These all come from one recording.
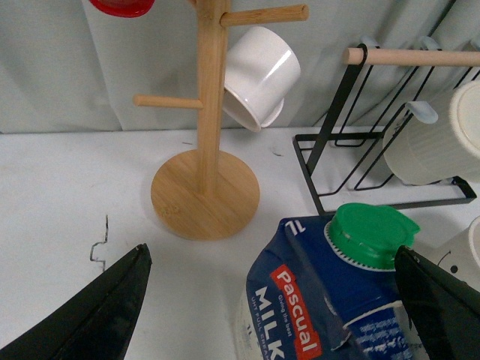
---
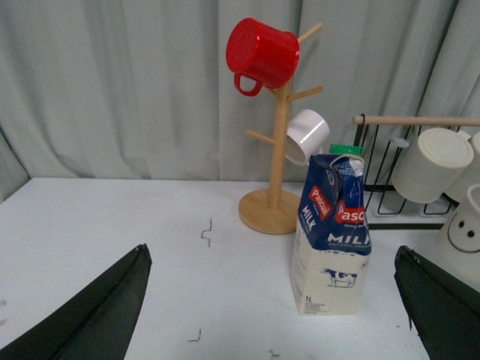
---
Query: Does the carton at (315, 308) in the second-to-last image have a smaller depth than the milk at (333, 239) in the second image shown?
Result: Yes.
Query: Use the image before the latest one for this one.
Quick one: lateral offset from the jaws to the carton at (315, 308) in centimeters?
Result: Right: 2.3 centimeters.
